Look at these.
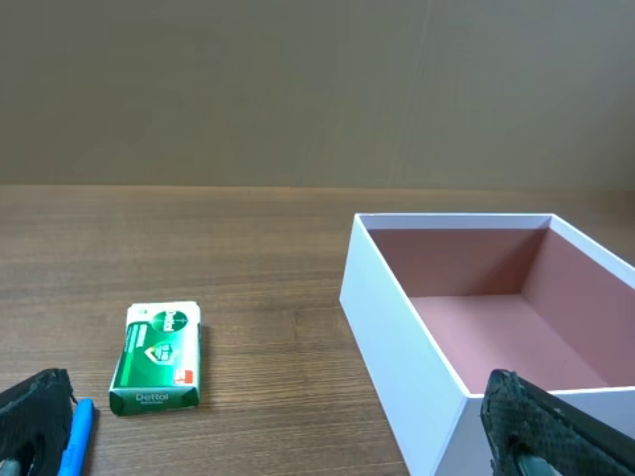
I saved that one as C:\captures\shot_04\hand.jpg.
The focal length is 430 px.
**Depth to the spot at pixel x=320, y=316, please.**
I'd say 38.8 cm.

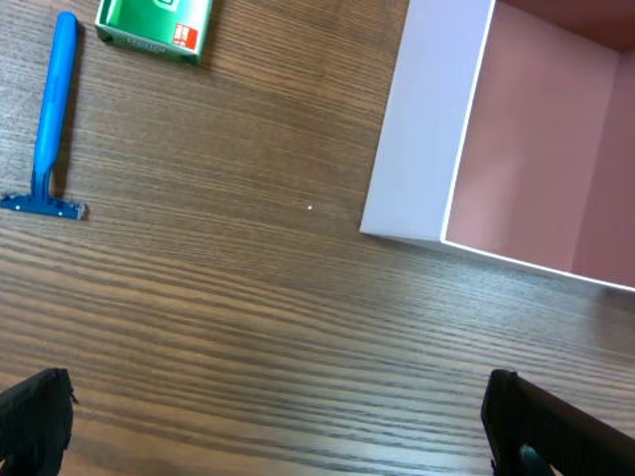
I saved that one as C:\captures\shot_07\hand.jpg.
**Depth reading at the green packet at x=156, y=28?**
It's 22.5 cm away.

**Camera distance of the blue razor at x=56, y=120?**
Close to 22.4 cm.

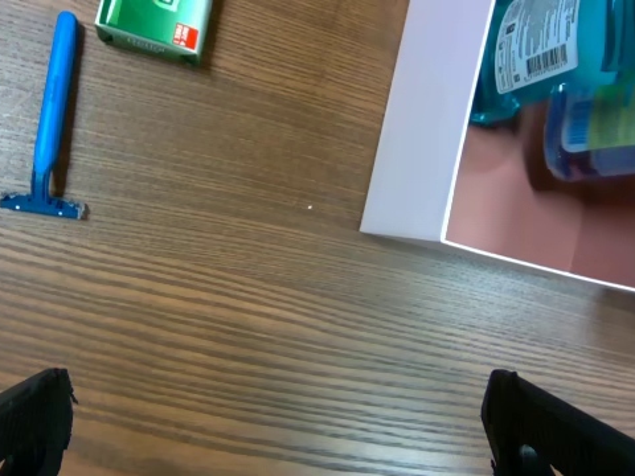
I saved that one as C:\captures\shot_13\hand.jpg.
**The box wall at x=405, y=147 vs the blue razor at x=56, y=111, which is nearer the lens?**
The blue razor is the nearer one.

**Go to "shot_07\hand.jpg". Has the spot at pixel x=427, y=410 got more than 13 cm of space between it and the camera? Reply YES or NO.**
YES.

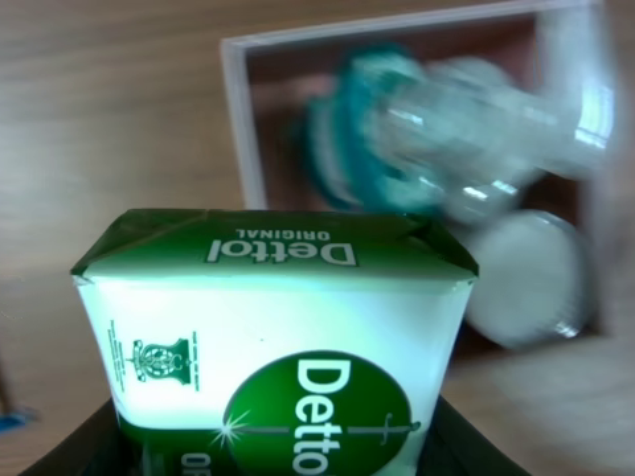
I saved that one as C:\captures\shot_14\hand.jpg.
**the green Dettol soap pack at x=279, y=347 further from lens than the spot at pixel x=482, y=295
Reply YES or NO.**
NO.

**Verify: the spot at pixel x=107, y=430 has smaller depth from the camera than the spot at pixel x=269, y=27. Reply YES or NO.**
YES.

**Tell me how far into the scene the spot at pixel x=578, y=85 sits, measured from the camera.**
Roughly 33.7 cm.

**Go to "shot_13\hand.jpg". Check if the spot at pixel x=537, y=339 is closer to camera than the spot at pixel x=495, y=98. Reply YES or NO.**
NO.

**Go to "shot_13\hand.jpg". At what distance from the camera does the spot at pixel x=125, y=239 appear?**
I'd say 25.0 cm.

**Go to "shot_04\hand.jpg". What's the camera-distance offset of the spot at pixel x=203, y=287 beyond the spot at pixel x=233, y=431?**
About 12.8 cm.

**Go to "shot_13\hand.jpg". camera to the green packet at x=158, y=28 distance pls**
The green packet at x=158, y=28 sits about 22.5 cm away.

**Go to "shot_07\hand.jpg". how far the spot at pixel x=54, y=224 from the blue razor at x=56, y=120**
They're about 5.9 cm apart.

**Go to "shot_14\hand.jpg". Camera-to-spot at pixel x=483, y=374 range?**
Around 35.3 cm.

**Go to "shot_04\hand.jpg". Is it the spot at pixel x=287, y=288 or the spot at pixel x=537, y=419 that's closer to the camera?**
The spot at pixel x=537, y=419 is nearer the lens.

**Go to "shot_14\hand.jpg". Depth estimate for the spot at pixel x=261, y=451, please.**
I'd estimate 6.6 cm.

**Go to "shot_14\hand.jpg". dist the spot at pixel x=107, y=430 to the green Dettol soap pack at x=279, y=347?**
~3.1 cm

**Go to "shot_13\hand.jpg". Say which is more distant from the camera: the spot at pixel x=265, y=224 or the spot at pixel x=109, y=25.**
The spot at pixel x=265, y=224 lies farther out.

